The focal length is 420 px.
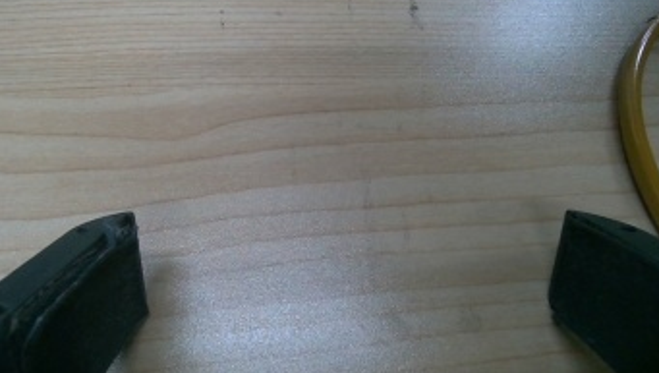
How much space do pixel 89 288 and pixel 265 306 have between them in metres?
0.045

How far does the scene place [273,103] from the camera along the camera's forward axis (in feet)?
0.431

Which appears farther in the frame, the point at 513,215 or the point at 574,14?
the point at 574,14

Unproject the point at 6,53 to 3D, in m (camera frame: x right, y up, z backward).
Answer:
(-0.110, 0.045, -0.136)

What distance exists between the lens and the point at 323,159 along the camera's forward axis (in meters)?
0.123

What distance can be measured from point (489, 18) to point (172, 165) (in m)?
0.120

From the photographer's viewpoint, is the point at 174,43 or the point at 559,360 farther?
the point at 174,43

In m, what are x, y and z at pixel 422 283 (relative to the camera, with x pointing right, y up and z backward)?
(0.023, -0.024, -0.106)

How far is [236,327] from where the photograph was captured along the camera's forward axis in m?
0.099

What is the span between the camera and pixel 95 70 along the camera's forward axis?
0.440 feet

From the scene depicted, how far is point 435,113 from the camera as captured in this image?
0.435ft

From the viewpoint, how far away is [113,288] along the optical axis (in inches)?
2.85

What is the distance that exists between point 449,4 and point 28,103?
147 mm

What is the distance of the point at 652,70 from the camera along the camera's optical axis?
144mm

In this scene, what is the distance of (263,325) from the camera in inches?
3.90

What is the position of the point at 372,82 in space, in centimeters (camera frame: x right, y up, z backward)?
(1.3, 3.3, -13.8)

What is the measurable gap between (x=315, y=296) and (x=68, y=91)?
102 millimetres

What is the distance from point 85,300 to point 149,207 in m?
0.050

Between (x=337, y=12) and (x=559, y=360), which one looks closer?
(x=559, y=360)

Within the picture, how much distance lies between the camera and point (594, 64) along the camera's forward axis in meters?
0.145

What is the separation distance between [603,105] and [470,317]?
84 millimetres
